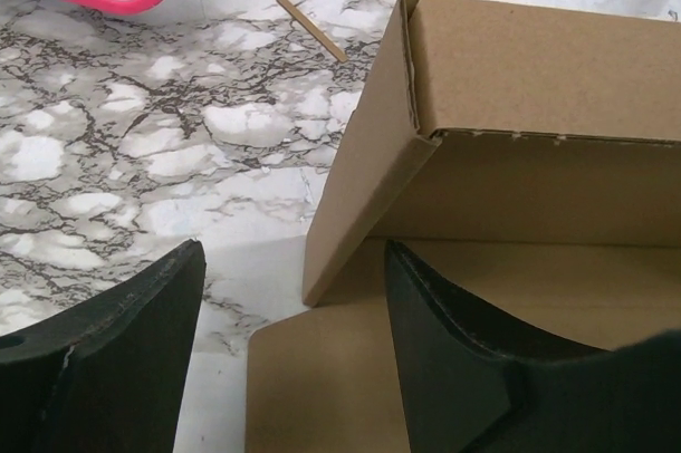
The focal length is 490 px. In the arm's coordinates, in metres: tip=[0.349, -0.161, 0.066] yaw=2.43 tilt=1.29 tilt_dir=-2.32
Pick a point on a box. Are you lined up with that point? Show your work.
Box: pixel (507, 84)
Spot straight below the gripper: (278, 288)
Error right in the picture ≈ 0.027 m
Error up in the picture ≈ 0.005 m
Picture right, in the arm's axes = (cos(yaw), sin(yaw)) = (cos(2.43), sin(2.43)) = (-0.757, 0.653)
Picture up, in the arm's axes = (-sin(yaw), cos(yaw)) = (-0.653, -0.757)
Move = error right × picture right + error up × picture up = 0.027 × (-0.757, 0.653) + 0.005 × (-0.653, -0.757) = (-0.024, 0.014) m
New position = tip + move = (0.349, -0.161) + (-0.024, 0.014) = (0.325, -0.147) m
Length of the move = √((-0.024)² + 0.014²) = 0.028 m
Lined up (within 0.02 m)? 0.028 ≥ 0.02, so no
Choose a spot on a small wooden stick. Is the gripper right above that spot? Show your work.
Small wooden stick: pixel (283, 1)
Spot straight below the gripper: (278, 288)
Error right in the picture ≈ -0.002 m
Error up in the picture ≈ 0.146 m
Picture right, in the arm's axes = (cos(yaw), sin(yaw)) = (cos(2.43), sin(2.43)) = (-0.757, 0.653)
Picture up, in the arm's axes = (-sin(yaw), cos(yaw)) = (-0.653, -0.757)
Move = error right × picture right + error up × picture up = -0.002 × (-0.757, 0.653) + 0.146 × (-0.653, -0.757) = (-0.094, -0.112) m
New position = tip + move = (0.349, -0.161) + (-0.094, -0.112) = (0.255, -0.273) m
Length of the move = √((-0.094)² + (-0.112)²) = 0.146 m
Lined up (within 0.02 m)? 0.146 ≥ 0.02, so no
